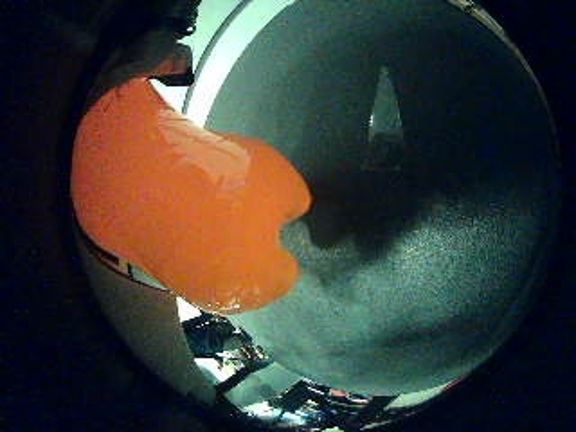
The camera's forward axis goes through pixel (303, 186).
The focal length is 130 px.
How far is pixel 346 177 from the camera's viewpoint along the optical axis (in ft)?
0.268

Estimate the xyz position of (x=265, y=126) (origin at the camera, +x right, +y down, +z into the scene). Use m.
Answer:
(-0.053, -0.065, 0.143)

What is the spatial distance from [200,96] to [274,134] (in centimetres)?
71.8

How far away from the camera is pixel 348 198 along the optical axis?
80 millimetres

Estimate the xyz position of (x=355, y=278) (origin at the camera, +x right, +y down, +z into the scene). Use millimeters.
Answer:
(26, 58, 72)

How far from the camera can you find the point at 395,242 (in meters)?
0.062

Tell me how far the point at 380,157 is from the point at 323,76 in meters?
0.087

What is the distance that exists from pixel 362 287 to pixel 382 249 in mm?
29

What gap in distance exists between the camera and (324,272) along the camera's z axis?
0.085m

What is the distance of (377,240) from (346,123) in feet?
0.239

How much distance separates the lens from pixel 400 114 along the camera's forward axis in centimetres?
6.3

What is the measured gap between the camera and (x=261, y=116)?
15.1 centimetres

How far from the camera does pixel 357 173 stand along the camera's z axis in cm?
7.8

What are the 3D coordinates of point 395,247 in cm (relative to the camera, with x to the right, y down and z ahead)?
(4.3, 3.3, 6.2)

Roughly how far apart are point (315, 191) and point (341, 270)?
0.182 ft

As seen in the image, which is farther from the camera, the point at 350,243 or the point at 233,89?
the point at 233,89

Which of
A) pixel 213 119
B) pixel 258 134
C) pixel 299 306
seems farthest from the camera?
pixel 213 119

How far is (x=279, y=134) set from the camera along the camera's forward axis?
125 mm

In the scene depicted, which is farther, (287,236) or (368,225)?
(287,236)

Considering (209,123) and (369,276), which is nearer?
(369,276)

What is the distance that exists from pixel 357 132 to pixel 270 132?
0.305 ft

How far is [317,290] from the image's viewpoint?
87 mm

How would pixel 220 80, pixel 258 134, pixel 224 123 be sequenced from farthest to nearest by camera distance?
pixel 220 80
pixel 224 123
pixel 258 134
